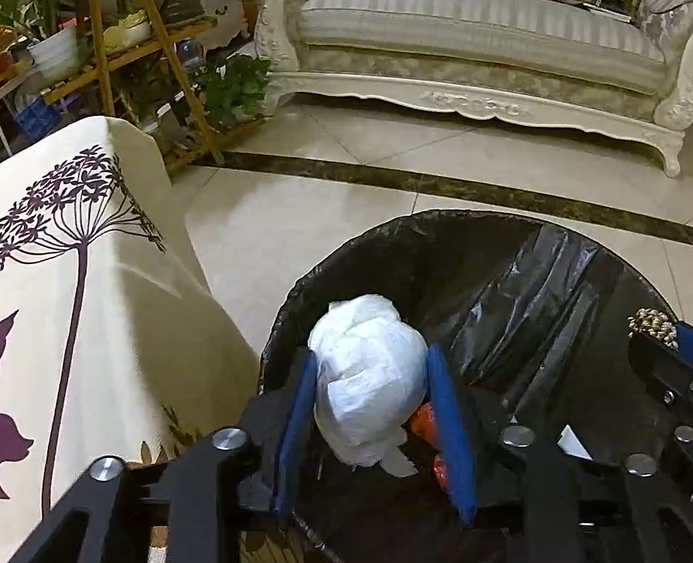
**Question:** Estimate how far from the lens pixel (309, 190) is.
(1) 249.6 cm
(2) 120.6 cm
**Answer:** 2

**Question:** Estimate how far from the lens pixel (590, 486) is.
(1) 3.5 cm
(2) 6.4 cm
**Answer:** 2

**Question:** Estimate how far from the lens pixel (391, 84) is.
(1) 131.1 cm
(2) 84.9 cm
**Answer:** 1

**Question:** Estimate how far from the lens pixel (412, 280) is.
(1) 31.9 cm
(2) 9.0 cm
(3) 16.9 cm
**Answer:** 1

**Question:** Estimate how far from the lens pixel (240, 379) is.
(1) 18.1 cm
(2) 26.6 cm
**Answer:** 2

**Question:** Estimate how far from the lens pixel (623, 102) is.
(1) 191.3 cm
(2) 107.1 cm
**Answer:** 2

